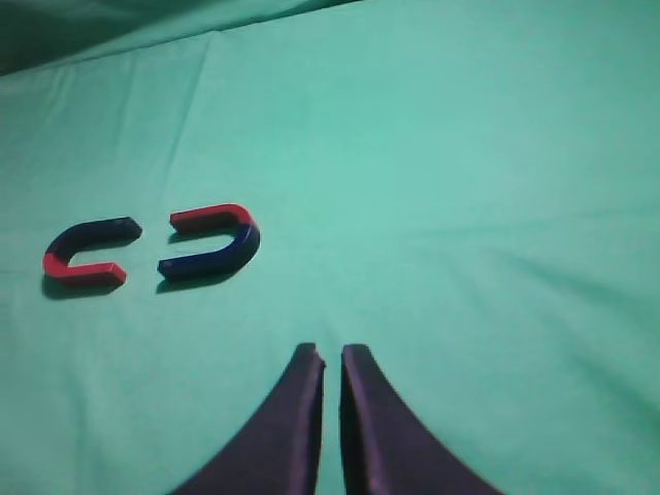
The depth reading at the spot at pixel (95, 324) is 42.4 cm.
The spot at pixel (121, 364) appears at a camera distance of 39.3 cm.
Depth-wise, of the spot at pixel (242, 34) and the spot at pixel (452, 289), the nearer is the spot at pixel (452, 289).
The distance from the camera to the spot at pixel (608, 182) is 38.0 cm.
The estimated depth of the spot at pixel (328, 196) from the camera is 44.6 cm.
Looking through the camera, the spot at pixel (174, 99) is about 61.0 cm away.
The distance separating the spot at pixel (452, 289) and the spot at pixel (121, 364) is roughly 25.8 cm.
